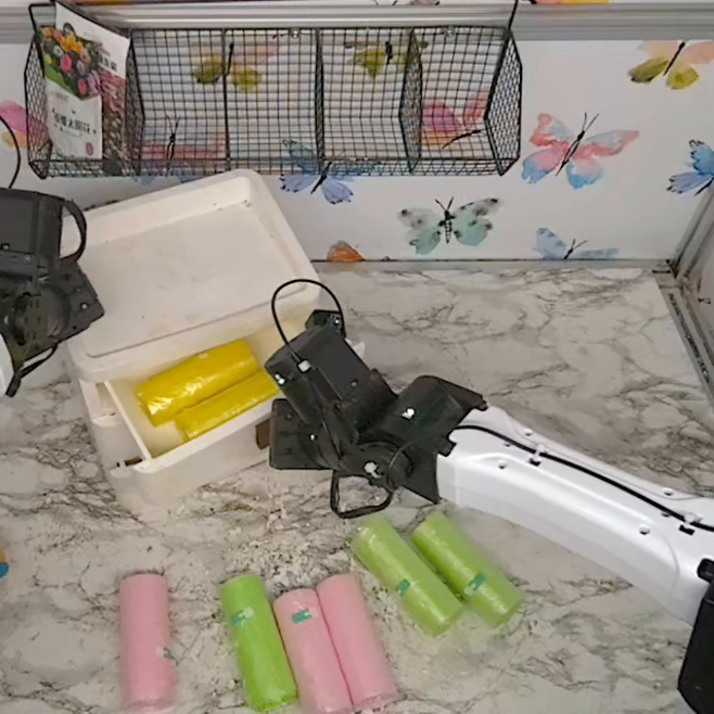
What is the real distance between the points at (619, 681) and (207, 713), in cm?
42.9
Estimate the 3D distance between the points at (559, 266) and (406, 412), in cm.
77.4
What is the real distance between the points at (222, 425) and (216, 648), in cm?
26.0
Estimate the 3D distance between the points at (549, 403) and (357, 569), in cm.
35.7
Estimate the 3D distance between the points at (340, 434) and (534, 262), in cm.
75.2
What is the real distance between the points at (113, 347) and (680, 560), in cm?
53.6
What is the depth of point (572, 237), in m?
1.242
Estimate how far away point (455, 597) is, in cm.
87.2
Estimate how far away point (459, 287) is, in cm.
121.4
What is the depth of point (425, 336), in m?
1.150
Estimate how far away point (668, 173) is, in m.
1.148
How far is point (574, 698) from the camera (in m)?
0.845
